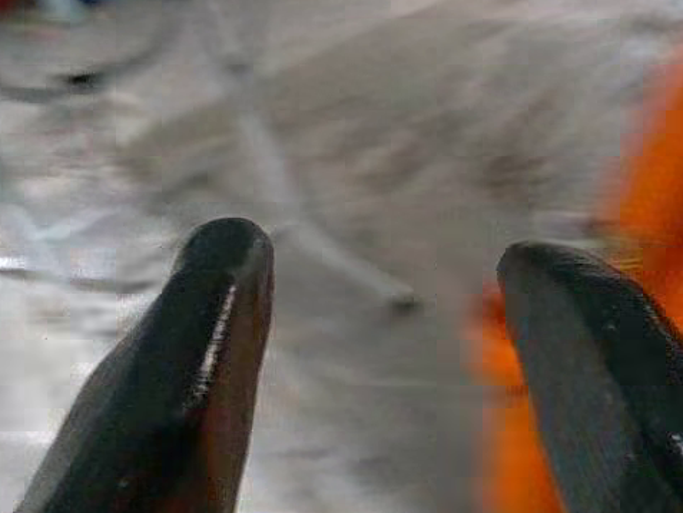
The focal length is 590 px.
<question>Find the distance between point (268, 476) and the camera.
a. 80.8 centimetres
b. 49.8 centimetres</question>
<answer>a. 80.8 centimetres</answer>
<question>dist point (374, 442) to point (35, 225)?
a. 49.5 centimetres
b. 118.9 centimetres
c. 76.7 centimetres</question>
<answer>c. 76.7 centimetres</answer>
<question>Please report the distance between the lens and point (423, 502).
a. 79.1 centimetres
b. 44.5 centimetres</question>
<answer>a. 79.1 centimetres</answer>
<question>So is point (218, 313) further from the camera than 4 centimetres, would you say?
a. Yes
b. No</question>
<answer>a. Yes</answer>
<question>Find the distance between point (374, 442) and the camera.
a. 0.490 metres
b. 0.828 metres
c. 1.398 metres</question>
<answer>b. 0.828 metres</answer>
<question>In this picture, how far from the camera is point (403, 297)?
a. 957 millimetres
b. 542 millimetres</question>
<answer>a. 957 millimetres</answer>
